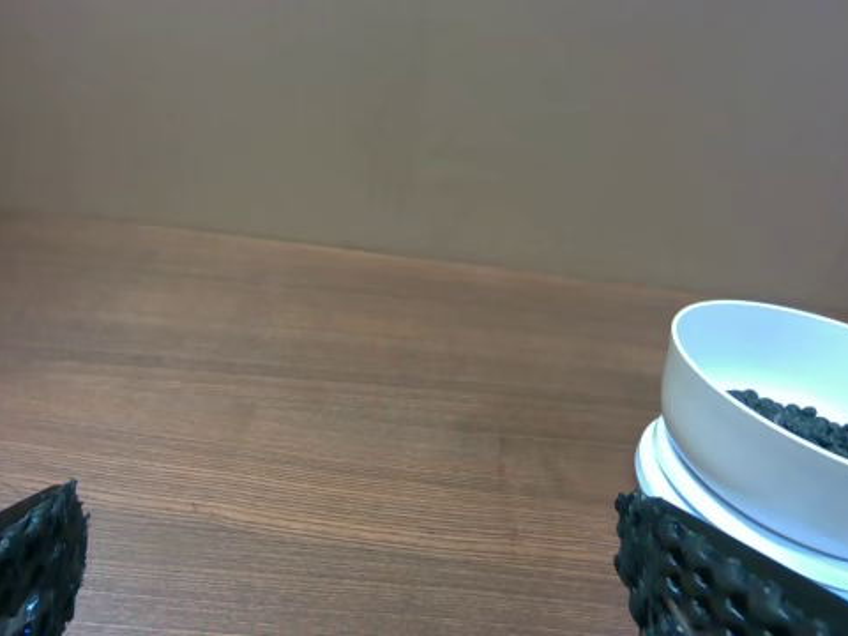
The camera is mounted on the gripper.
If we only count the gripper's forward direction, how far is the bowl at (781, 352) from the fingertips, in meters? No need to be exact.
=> 0.24
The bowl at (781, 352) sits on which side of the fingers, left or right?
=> right
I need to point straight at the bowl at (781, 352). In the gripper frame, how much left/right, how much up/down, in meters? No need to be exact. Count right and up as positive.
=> 0.26, -0.10
